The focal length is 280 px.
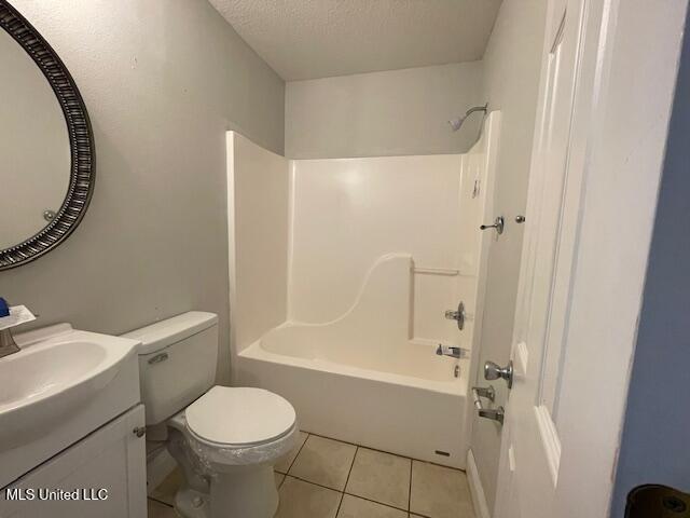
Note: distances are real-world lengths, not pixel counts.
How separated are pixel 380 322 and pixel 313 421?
0.80 metres

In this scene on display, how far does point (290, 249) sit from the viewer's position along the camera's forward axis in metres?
2.30

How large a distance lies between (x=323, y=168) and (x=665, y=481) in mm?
2191

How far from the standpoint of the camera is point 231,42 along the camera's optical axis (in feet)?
5.26

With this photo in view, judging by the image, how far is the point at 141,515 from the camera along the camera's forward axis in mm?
908

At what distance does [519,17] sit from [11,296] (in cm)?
195

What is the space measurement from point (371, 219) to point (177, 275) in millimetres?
1329

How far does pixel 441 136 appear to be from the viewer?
200 cm

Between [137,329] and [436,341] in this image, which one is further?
[436,341]

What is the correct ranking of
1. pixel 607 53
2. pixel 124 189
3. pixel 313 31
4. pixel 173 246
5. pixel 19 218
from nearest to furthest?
pixel 607 53 < pixel 19 218 < pixel 124 189 < pixel 173 246 < pixel 313 31

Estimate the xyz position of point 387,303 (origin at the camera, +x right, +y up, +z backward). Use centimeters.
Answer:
(32, -33, -209)

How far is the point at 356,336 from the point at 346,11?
1989 millimetres

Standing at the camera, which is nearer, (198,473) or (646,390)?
(646,390)

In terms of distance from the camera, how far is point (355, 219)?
216 cm

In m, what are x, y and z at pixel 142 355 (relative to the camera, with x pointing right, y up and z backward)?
(-0.73, -0.35, -1.02)

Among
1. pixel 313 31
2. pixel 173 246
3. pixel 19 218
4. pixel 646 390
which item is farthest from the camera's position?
pixel 313 31

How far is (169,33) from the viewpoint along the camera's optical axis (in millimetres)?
1240

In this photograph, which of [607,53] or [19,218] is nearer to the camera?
[607,53]

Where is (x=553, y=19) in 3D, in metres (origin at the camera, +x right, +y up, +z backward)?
(0.42, 0.48, -0.57)

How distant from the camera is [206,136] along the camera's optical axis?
1.45m

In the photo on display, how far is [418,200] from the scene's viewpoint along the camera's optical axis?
6.66 ft

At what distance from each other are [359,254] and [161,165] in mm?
1359

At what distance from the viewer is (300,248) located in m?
2.28
